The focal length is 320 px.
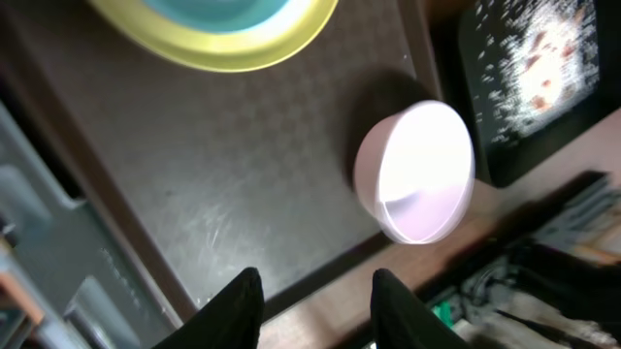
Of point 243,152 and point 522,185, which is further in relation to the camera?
point 522,185

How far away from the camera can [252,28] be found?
22.4 centimetres

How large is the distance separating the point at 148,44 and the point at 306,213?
17.7 centimetres

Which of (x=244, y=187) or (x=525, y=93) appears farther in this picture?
(x=525, y=93)

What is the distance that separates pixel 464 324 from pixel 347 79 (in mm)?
326

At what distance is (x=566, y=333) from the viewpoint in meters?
0.342

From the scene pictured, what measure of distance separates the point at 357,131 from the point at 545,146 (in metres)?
0.245

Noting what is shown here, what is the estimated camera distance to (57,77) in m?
0.198

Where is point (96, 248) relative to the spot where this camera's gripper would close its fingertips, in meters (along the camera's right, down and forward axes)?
(-0.137, 0.013, 0.104)

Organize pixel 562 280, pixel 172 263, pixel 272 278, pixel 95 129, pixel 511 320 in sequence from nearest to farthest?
1. pixel 95 129
2. pixel 172 263
3. pixel 272 278
4. pixel 562 280
5. pixel 511 320

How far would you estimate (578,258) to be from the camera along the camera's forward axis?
13.57 inches

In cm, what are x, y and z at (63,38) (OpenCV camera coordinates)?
(-15.7, -8.6, 19.6)

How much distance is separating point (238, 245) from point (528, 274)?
0.343m

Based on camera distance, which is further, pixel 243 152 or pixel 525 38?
pixel 525 38

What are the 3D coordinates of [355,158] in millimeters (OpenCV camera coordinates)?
(40, -15, 295)

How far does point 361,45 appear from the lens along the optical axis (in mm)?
274

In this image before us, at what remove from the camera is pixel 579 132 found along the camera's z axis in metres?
0.369

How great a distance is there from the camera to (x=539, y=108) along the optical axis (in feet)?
1.243

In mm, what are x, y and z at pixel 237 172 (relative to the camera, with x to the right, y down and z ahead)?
(-61, -2, 255)

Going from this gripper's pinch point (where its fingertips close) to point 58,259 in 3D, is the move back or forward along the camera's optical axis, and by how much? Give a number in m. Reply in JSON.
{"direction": "forward", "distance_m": 0.066}

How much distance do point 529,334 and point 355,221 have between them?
0.266 m

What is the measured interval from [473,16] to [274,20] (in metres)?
0.213

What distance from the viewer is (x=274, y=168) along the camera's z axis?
26.6cm

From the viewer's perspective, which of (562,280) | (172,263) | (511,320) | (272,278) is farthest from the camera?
(511,320)

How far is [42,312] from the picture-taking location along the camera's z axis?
0.137 metres

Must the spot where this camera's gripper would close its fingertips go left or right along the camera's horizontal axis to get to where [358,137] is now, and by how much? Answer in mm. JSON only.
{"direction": "right", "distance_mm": 43}

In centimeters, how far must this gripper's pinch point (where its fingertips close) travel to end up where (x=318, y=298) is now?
23.5
